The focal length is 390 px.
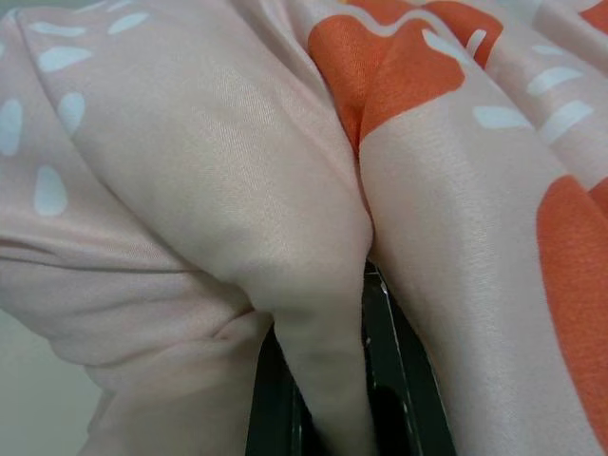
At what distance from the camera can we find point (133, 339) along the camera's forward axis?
0.103 metres

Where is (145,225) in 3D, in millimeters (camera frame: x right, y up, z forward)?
(-37, 1, 88)

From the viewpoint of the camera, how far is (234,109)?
7.3cm

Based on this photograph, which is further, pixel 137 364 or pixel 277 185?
pixel 137 364

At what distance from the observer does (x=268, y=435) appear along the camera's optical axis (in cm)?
6.0

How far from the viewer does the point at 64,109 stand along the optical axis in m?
0.083

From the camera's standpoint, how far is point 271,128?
0.243 ft

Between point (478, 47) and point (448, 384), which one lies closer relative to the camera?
point (448, 384)

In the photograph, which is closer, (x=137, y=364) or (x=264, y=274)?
(x=264, y=274)

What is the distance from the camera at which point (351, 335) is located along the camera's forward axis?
0.217ft

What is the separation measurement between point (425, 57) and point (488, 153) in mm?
28

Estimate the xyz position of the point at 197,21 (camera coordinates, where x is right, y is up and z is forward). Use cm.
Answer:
(-2.6, 4.9, 9.0)

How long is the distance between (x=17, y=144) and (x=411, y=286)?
9.9 centimetres

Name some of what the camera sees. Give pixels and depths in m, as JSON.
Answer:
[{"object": "pillow cover", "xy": [323, 332], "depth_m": 0.064}]

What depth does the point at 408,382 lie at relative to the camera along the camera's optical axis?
65 mm

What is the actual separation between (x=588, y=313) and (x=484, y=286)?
17 mm

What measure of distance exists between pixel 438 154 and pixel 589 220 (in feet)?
0.096

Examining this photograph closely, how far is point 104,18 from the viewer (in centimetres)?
9.7
